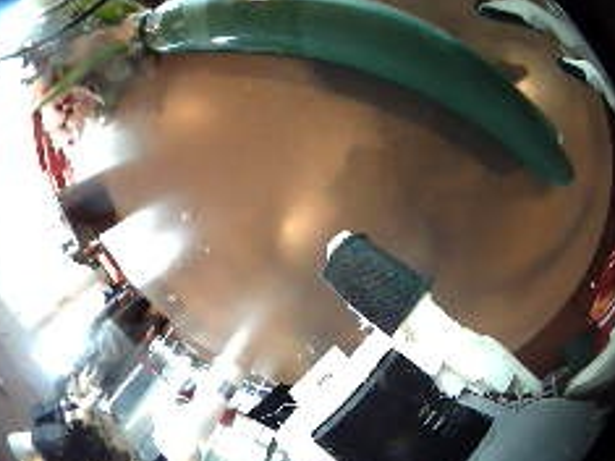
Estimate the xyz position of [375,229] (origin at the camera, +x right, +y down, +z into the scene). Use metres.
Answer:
(0.044, -0.001, 0.125)

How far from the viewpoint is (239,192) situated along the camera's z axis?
0.483 feet

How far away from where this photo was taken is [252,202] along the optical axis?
0.487 feet

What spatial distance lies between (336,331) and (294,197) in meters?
0.145

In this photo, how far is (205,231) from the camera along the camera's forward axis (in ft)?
0.610

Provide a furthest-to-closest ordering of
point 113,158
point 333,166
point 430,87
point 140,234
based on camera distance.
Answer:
1. point 140,234
2. point 113,158
3. point 333,166
4. point 430,87

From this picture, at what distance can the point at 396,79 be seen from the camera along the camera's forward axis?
0.081 m

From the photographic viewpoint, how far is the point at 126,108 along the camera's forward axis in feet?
0.461

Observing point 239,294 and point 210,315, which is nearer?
point 239,294

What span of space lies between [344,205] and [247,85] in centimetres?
9.8

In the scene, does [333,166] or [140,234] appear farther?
[140,234]

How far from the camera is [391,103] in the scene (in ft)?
0.289

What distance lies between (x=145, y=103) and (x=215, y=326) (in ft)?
1.150

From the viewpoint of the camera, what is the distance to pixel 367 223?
0.411 ft

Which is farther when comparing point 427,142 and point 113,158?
point 113,158

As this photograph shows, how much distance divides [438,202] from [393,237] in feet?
0.113

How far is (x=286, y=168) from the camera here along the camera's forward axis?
126mm

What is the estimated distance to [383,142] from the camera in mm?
99

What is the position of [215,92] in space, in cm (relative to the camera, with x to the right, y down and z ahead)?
(-6.0, -9.7, 11.2)

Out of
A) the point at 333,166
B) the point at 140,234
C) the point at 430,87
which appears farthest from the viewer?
the point at 140,234

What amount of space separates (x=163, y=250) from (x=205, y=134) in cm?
20.1

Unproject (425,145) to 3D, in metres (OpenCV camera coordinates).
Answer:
(0.062, -0.045, 0.092)

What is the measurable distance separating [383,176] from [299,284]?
0.115m
